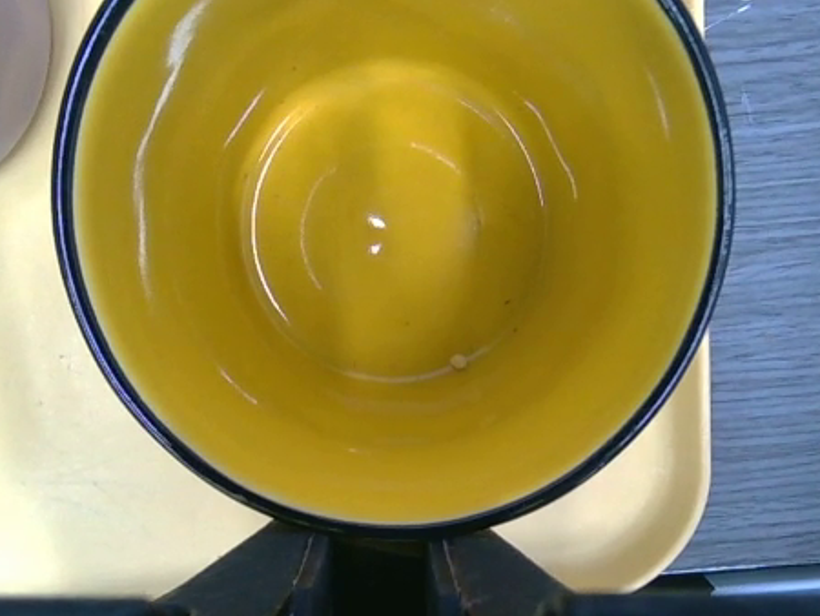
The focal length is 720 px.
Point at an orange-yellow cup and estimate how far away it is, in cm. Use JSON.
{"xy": [392, 206], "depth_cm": 13.4}
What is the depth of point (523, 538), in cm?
19.0
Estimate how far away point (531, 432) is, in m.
0.110
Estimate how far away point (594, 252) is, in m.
0.118
